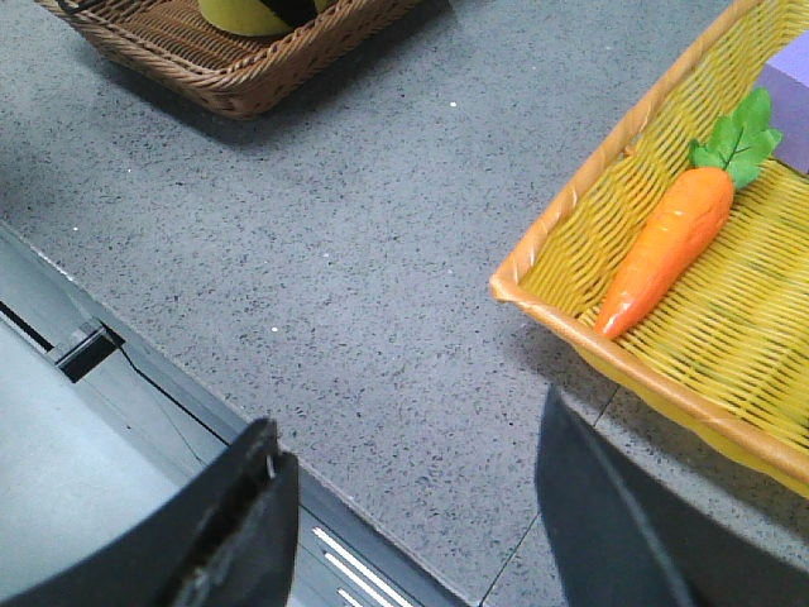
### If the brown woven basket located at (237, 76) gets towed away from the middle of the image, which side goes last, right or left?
right

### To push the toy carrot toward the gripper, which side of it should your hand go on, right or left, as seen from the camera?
right

